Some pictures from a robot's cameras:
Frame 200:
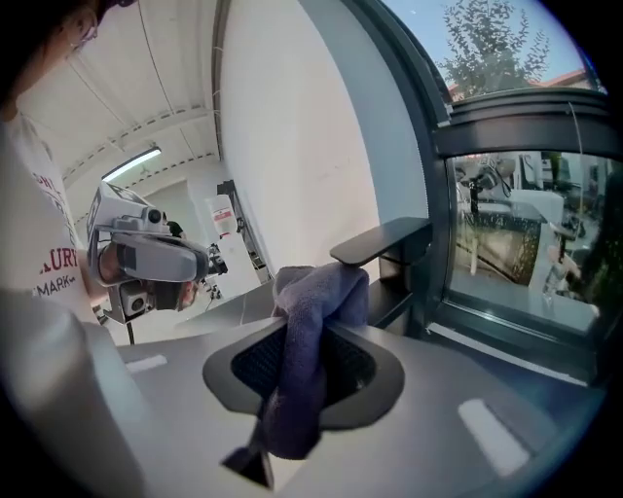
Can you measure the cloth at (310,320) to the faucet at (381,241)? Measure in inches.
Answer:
3.0 inches
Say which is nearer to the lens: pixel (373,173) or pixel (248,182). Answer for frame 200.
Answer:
pixel (373,173)
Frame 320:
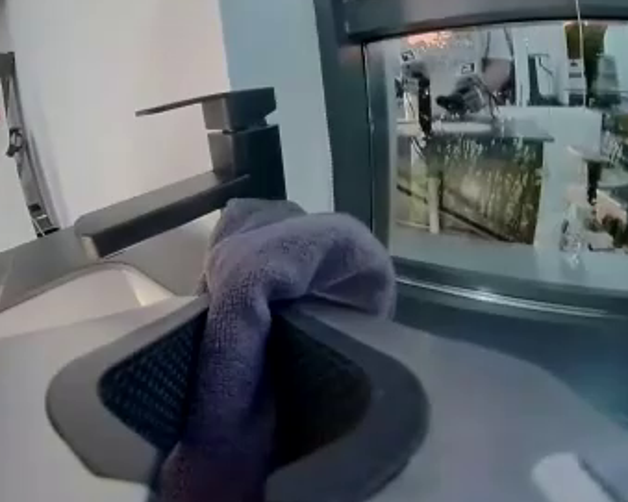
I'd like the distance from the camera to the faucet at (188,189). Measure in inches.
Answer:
6.4 inches
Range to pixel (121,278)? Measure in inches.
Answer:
12.4 inches
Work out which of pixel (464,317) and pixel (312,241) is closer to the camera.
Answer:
pixel (312,241)
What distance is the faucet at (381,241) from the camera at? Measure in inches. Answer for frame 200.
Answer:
4.1 inches
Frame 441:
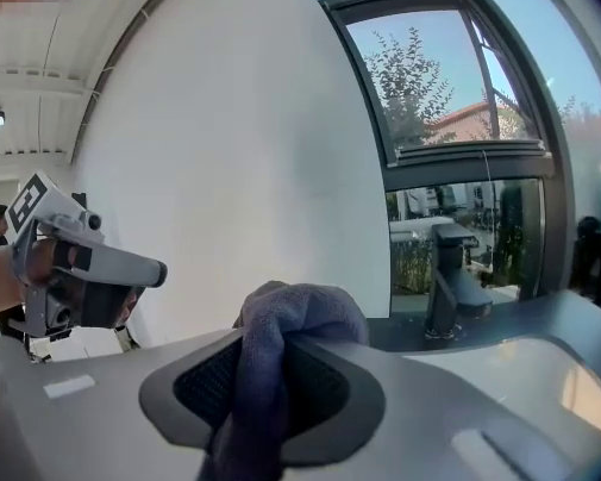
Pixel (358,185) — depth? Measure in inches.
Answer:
13.9 inches
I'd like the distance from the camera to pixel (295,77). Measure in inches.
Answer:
13.7 inches
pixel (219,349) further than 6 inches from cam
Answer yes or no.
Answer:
no
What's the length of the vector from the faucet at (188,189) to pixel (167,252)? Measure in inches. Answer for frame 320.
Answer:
8.7 inches
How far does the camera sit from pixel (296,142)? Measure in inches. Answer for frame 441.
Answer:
14.9 inches
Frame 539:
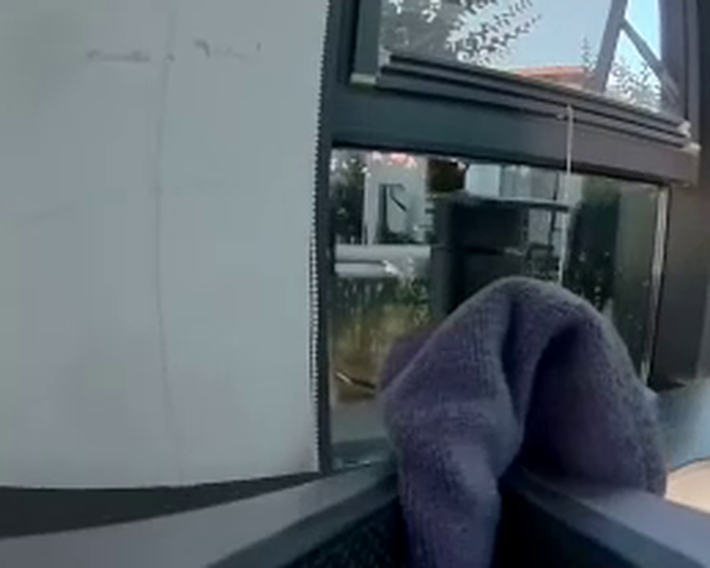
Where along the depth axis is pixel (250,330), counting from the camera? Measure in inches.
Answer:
11.1 inches
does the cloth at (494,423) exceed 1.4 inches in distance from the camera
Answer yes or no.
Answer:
yes
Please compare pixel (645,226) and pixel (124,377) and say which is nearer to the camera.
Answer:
pixel (124,377)
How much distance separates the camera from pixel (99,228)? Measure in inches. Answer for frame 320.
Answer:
4.9 inches
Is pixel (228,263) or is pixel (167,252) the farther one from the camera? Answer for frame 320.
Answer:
pixel (167,252)
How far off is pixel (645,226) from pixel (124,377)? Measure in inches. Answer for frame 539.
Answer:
38.1 inches
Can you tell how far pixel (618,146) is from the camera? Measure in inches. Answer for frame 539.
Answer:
24.0 inches
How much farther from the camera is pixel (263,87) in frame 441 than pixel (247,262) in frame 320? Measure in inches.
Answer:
11.1 inches
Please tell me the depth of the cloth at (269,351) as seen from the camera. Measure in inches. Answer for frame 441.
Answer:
3.2 inches
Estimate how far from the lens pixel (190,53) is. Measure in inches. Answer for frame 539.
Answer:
9.7 inches
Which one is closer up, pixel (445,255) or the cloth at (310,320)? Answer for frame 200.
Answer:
the cloth at (310,320)
